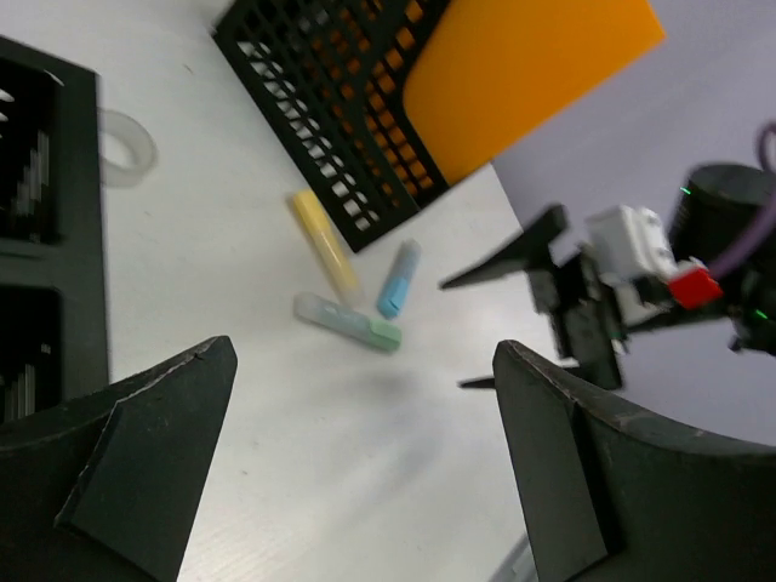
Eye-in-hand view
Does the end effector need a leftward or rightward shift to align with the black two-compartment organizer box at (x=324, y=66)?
left
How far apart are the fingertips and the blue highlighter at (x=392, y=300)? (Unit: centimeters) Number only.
32.8
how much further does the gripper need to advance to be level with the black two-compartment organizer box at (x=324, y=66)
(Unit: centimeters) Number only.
34.4
